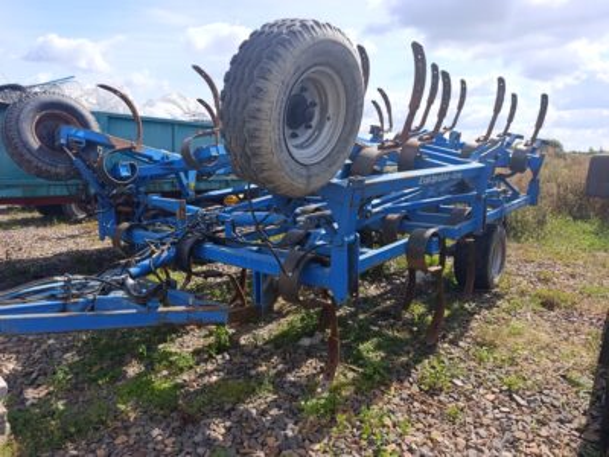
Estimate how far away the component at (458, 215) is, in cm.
450.0
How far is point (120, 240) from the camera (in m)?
3.755
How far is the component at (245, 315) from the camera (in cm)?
247.0
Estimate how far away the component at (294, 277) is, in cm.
240.3
